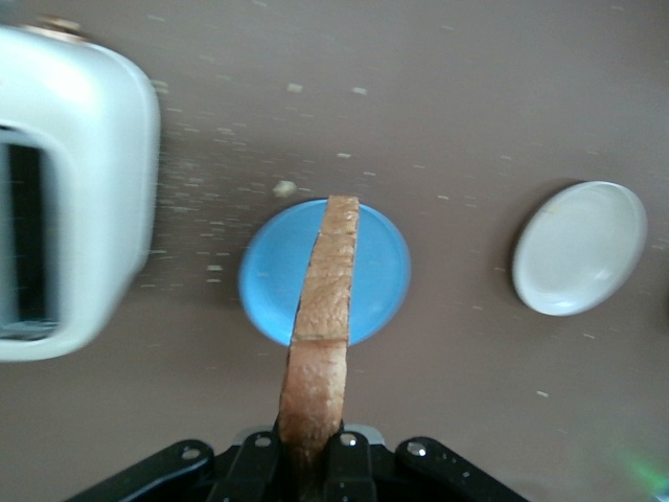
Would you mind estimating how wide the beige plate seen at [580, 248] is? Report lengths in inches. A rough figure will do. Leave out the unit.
8
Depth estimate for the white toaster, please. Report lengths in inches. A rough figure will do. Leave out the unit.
10
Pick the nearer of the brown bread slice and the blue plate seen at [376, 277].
brown bread slice
